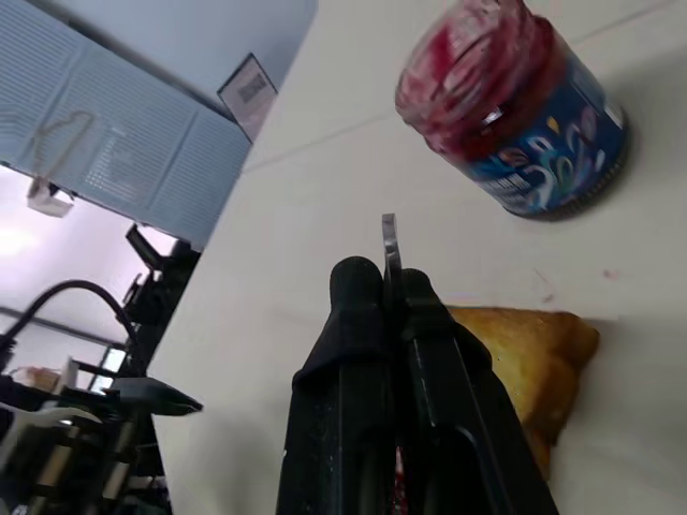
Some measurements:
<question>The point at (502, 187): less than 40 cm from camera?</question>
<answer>yes</answer>
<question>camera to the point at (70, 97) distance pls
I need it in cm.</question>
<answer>Depth: 126.1 cm.</answer>
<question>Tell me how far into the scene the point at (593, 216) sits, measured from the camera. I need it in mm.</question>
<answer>Maybe 169 mm.</answer>
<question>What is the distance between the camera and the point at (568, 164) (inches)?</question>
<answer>6.1 in, roughly.</answer>
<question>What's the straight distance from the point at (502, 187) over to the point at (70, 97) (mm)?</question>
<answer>Roughly 1472 mm.</answer>
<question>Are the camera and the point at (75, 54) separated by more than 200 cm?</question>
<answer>no</answer>
